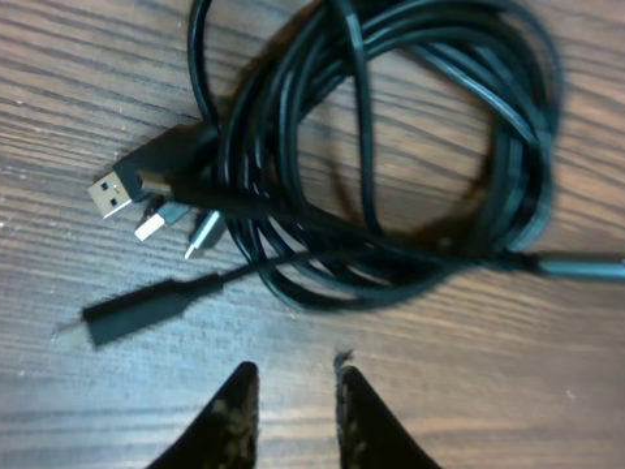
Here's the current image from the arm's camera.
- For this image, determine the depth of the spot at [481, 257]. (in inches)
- about 6.5 in
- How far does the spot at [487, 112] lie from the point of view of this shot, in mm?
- about 157 mm
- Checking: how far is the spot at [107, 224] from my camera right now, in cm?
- about 15.0 cm
